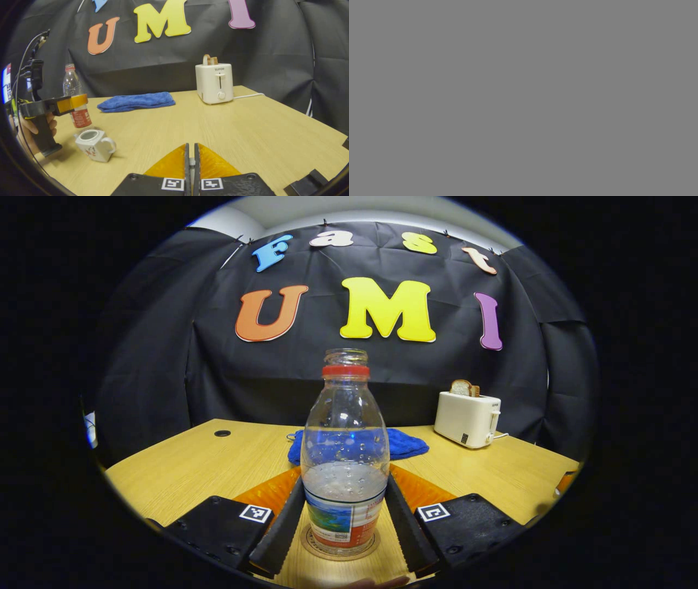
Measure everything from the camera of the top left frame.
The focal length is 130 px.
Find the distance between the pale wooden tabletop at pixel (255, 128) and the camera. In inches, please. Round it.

The camera is 10 in from the pale wooden tabletop at pixel (255, 128).

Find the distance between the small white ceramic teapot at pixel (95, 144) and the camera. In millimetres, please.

That's 180 mm.

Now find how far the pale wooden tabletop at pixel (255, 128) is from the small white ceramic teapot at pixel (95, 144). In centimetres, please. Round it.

I get 34 cm.

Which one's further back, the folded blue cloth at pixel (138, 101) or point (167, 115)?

The folded blue cloth at pixel (138, 101) is deeper.

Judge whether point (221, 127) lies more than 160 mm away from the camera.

yes

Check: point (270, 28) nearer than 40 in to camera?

yes

